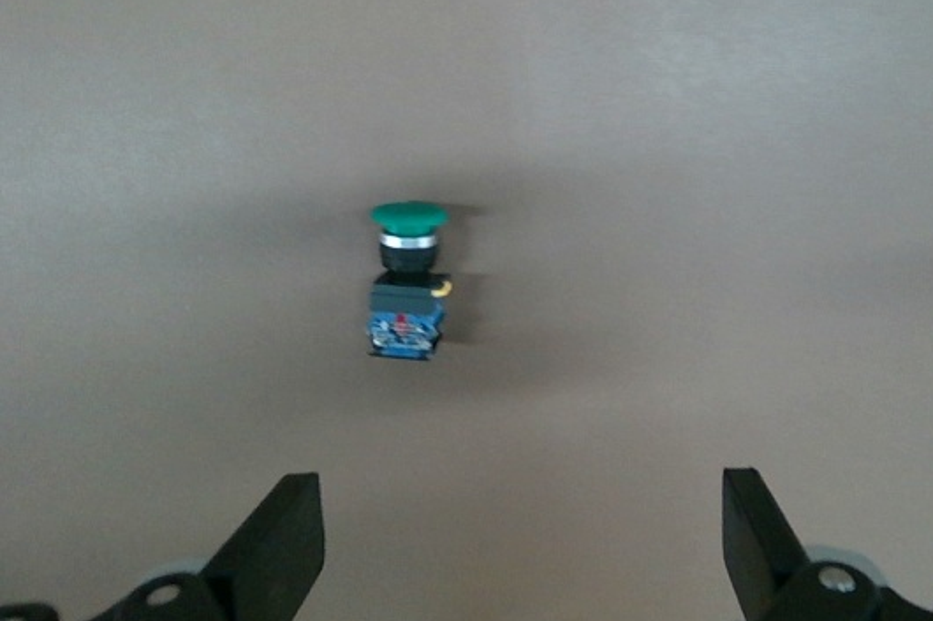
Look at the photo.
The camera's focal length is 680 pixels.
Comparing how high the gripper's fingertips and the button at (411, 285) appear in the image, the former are lower.
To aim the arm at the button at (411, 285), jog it 3 inches left and 0 inches up.
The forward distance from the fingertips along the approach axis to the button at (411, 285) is 7 inches.
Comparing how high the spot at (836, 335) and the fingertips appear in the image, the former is higher.
